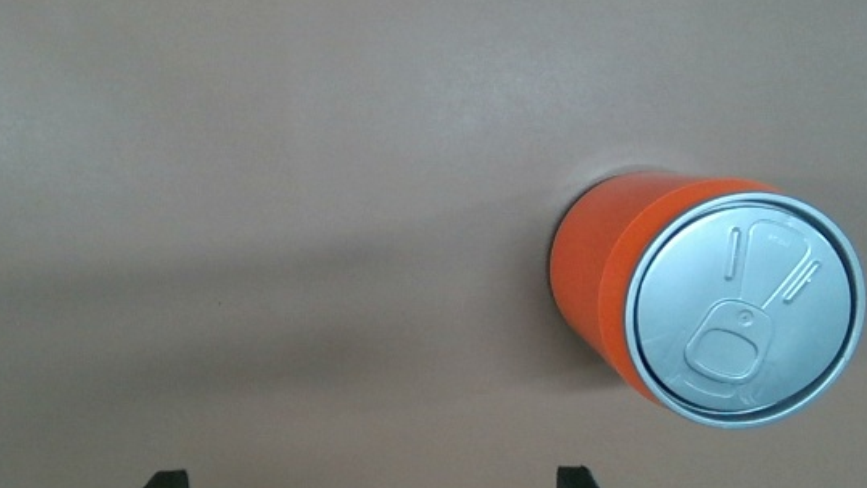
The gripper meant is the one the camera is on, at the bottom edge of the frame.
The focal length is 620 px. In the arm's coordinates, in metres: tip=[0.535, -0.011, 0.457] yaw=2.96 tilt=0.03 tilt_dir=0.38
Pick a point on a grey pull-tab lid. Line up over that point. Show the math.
Grey pull-tab lid: pixel (745, 303)
Going straight down, the gripper lands at: (413, 249)
Error right in the image ≈ 0.229 m
Error up in the image ≈ -0.012 m
Image right, in the arm's axes = (cos(yaw), sin(yaw)) = (cos(2.96), sin(2.96)) = (-0.984, 0.181)
Image up, in the arm's axes = (-sin(yaw), cos(yaw)) = (-0.181, -0.984)
Move = error right · image right + error up · image up = 0.229 · (-0.984, 0.181) + (-0.012) · (-0.181, -0.984) = (-0.223, 0.053) m
Goal = tip + move = (0.535, -0.011) + (-0.223, 0.053) = (0.312, 0.042) m
Distance to move = √((-0.223)² + 0.053²) = 0.229 m
Lined up before moving (within 0.02 m)? 0.229 ≥ 0.02, so no
